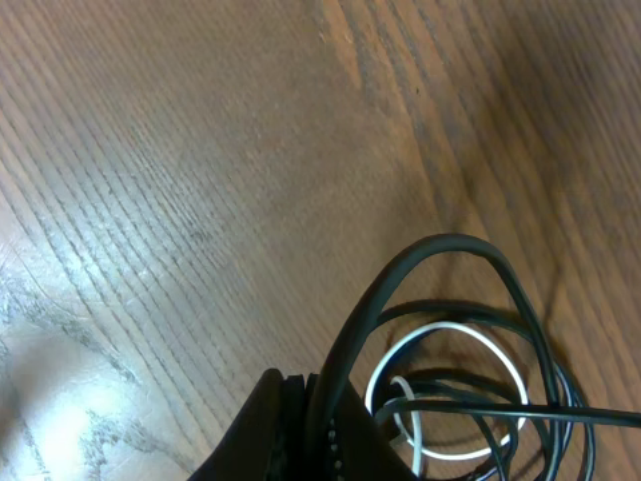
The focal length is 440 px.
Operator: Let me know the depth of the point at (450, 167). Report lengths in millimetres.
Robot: About 230 mm.
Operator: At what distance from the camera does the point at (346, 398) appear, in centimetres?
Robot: About 7.9 cm.
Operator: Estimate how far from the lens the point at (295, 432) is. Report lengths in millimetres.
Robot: About 77 mm.
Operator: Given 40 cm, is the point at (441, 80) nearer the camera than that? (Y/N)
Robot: Y.
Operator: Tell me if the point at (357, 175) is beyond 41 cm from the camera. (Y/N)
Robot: N.
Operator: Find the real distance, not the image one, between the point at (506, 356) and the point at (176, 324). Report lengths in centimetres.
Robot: About 18.0 cm.
